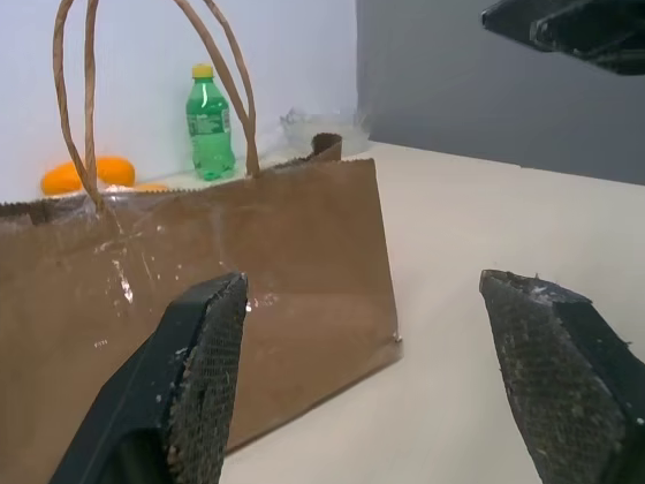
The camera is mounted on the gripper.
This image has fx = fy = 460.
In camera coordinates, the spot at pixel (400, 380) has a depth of 273 millimeters.
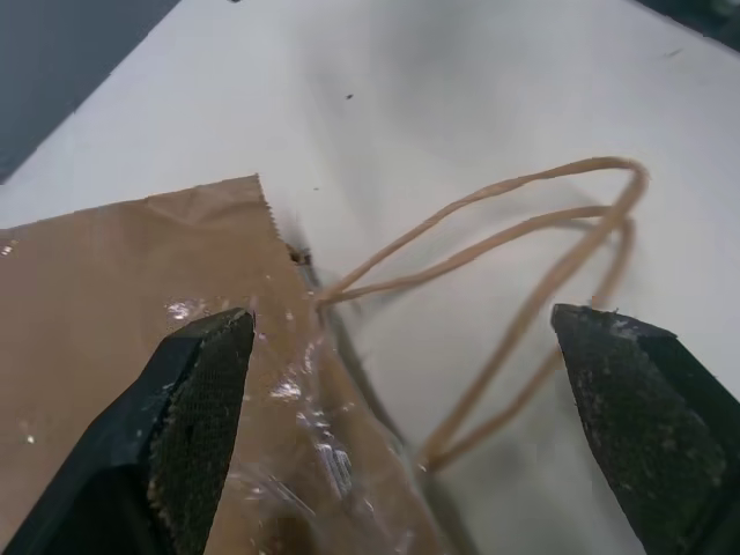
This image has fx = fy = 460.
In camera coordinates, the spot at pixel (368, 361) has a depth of 158 millimeters.
